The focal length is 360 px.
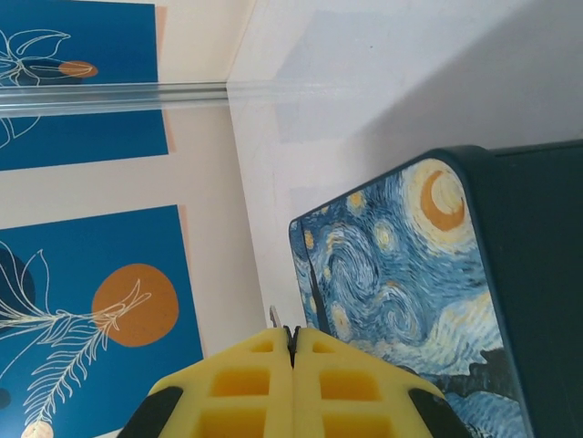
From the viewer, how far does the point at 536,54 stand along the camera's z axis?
0.154 meters

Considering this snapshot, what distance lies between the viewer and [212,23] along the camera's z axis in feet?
1.790

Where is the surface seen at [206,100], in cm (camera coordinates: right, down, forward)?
(-17.9, -25.3, 76.6)

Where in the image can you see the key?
[275,317]

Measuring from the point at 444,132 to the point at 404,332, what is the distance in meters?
0.123

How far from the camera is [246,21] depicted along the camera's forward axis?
0.547m

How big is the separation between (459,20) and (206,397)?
0.212 m

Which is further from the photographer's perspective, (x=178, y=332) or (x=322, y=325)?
(x=178, y=332)

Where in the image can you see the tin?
(410, 265)

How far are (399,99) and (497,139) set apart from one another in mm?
82

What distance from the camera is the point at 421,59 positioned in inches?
8.55

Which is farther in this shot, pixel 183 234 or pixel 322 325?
pixel 183 234

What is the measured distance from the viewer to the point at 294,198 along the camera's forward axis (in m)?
0.457

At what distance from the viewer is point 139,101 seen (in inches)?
28.53

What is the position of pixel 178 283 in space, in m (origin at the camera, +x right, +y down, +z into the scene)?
(-0.227, 0.132, 0.733)

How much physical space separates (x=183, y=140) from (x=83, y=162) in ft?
0.649

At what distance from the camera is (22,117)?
0.667m

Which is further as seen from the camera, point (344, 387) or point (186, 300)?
point (186, 300)

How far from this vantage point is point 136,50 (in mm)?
590
